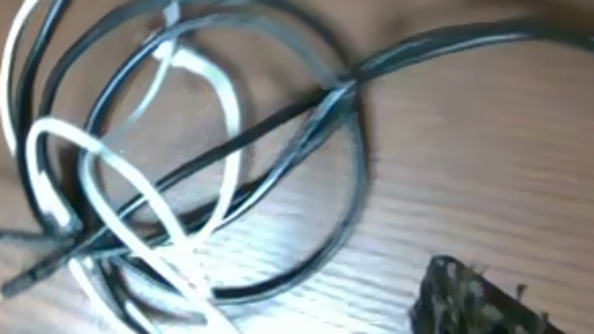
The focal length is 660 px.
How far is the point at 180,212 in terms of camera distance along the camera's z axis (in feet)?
0.845

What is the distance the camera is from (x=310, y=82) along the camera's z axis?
0.241m

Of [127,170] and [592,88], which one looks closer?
[592,88]

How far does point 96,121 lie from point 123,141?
0.014 metres

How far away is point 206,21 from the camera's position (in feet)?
0.808

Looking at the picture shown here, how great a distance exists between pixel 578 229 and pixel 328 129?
0.276 feet

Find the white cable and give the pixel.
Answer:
(7, 76)

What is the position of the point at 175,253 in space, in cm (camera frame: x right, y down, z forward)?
(-4.8, 3.4, 26.0)

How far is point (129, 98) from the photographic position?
0.257m

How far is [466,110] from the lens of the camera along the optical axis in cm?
23.2

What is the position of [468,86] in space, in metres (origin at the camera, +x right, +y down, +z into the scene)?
(0.056, -0.027, 0.231)

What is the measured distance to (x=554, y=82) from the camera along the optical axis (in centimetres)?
22.6

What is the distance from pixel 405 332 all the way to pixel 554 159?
0.076 metres

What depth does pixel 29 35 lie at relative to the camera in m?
0.263

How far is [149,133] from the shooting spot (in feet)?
0.841

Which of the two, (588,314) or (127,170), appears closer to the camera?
(588,314)

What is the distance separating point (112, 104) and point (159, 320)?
0.288 feet
